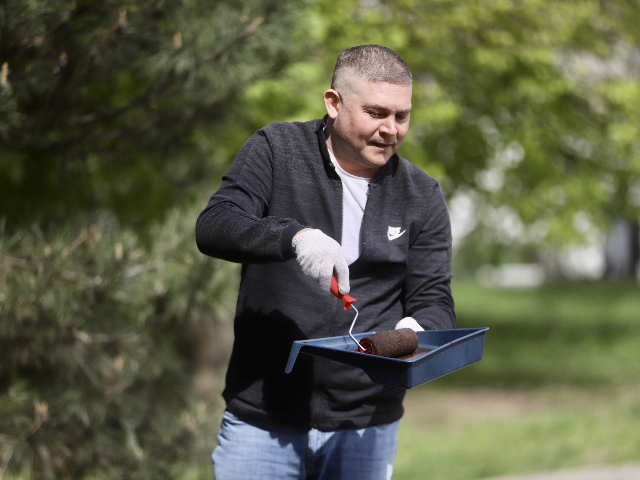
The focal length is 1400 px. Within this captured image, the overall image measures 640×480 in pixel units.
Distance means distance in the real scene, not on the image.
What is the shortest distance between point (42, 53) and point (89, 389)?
192cm

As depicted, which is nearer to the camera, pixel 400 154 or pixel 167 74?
pixel 167 74

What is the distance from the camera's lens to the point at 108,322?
7.76 m

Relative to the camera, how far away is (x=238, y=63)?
24.3 feet

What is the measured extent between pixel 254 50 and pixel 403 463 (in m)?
4.64

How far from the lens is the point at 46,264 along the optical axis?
6.94 metres

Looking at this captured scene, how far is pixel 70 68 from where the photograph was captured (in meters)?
7.22

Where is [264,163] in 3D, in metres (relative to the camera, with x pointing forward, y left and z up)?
(3.79, 0.15, 0.21)

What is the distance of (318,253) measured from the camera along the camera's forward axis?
3145 millimetres

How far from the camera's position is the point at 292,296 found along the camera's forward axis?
13.0 feet

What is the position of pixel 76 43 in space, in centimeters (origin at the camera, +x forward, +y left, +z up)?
(694, 121, 97)

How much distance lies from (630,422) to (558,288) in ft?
72.1

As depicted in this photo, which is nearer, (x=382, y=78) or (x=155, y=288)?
(x=382, y=78)

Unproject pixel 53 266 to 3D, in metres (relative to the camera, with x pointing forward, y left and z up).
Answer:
(6.95, 1.32, -0.13)

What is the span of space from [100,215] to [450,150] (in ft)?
21.8

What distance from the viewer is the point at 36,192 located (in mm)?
9458

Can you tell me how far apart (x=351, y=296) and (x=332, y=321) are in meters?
0.11

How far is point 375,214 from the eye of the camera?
395 centimetres

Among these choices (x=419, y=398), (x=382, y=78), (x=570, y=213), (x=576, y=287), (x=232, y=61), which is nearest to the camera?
(x=382, y=78)

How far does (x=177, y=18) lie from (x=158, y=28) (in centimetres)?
27

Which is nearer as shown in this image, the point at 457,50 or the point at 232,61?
the point at 232,61

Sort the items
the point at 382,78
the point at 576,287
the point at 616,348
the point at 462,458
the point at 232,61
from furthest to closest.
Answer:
1. the point at 576,287
2. the point at 616,348
3. the point at 462,458
4. the point at 232,61
5. the point at 382,78

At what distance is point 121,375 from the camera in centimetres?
764
